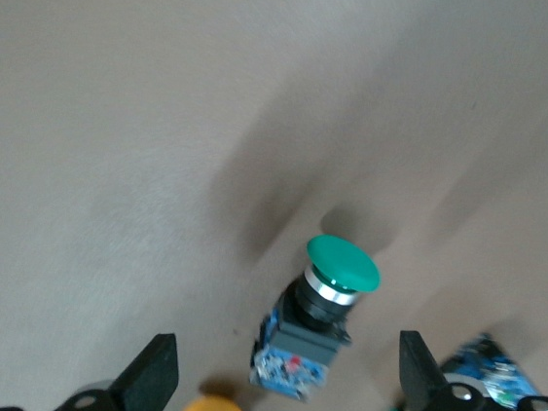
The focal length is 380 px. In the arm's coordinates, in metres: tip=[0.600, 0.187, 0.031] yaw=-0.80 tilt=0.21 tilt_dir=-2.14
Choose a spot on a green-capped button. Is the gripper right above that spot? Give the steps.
Green-capped button: pixel (316, 321)
Spot straight below the gripper: (291, 318)
Offset right in the image ≈ 0.012 m
Offset up in the image ≈ -0.002 m
Image right, in the arm's axes = (cos(yaw), sin(yaw)) = (cos(-0.80), sin(-0.80)) = (0.697, -0.717)
Image up, in the arm's axes = (-sin(yaw), cos(yaw)) = (0.717, 0.697)
Move = offset right · image right + offset up · image up = 0.012 · (0.697, -0.717) + (-0.002) · (0.717, 0.697) = (0.007, -0.010) m
Target = tip + move = (0.600, 0.187) + (0.007, -0.010) = (0.607, 0.177) m
Distance to move = √(0.007² + (-0.010)²) = 0.012 m
Lined up (within 0.02 m)? 0.012 < 0.02, so yes
